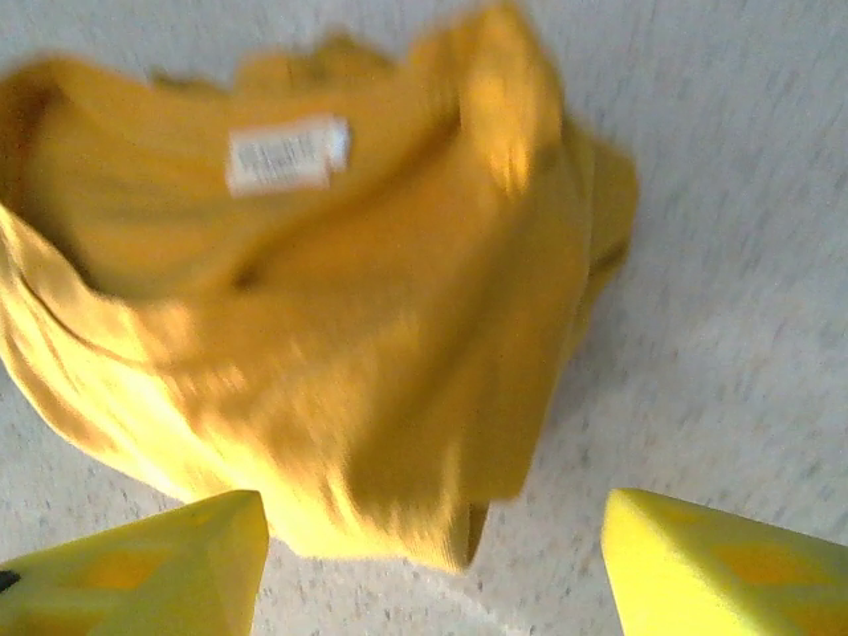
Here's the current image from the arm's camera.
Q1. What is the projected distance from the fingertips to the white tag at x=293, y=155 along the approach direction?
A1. About 8.0 centimeters, forward only.

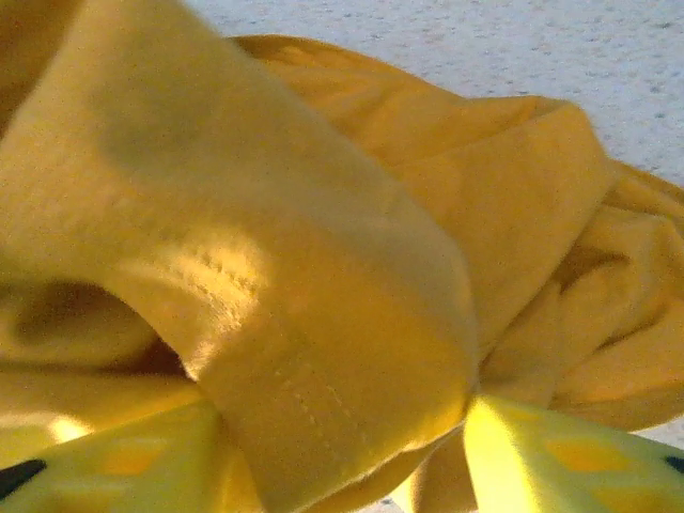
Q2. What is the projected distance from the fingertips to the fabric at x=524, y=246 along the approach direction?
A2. About 11.9 centimeters, forward only.

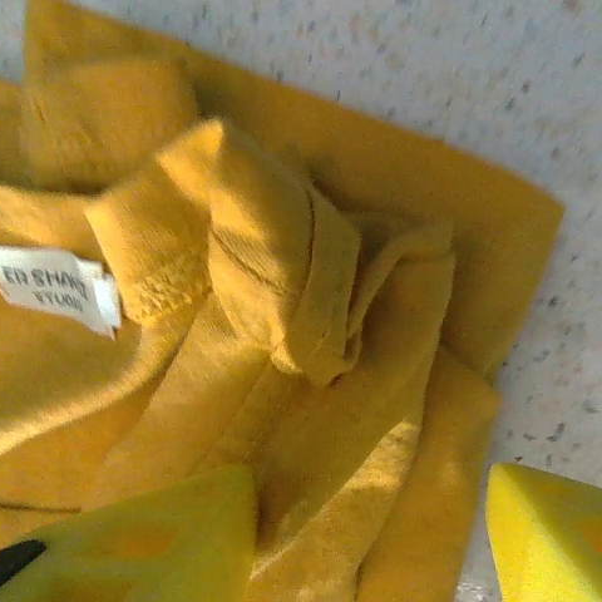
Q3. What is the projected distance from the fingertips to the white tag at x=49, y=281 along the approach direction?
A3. About 4.3 centimeters, forward only.

